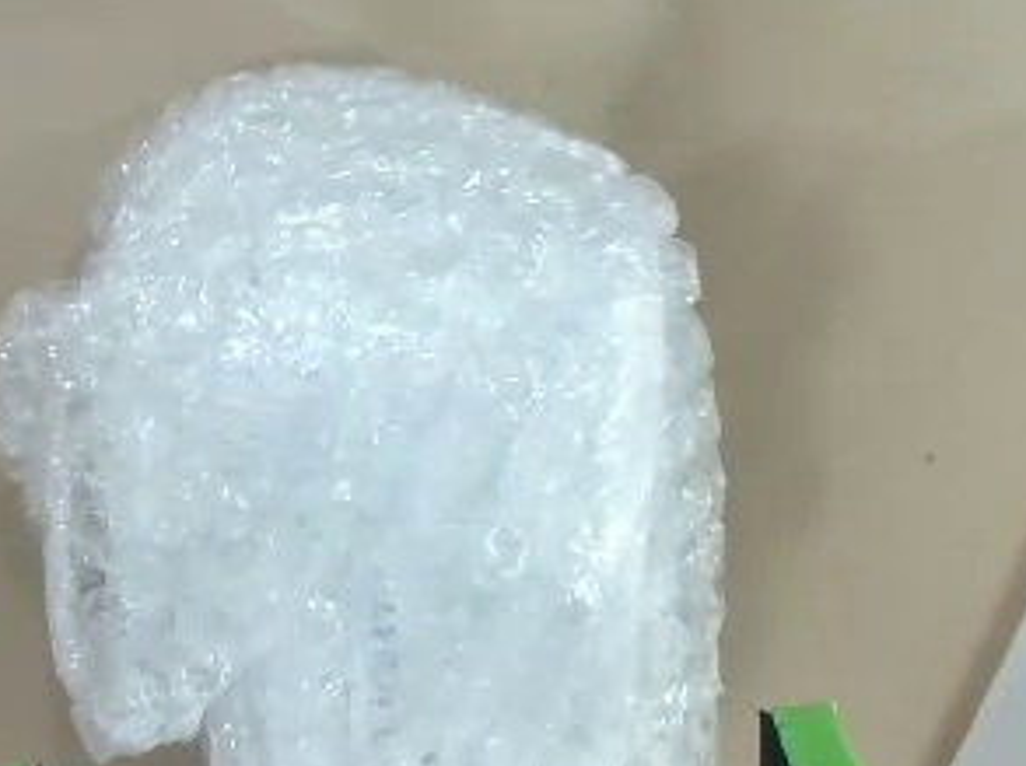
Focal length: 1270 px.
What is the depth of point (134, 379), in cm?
13.7
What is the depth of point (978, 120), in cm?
22.0
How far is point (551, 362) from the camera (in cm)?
13.5
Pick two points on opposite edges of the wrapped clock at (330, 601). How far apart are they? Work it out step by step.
Actual size ≈ 8.3 cm
Edges: (47, 601), (723, 601)
Apparent size = 723 - 47 = 676 px
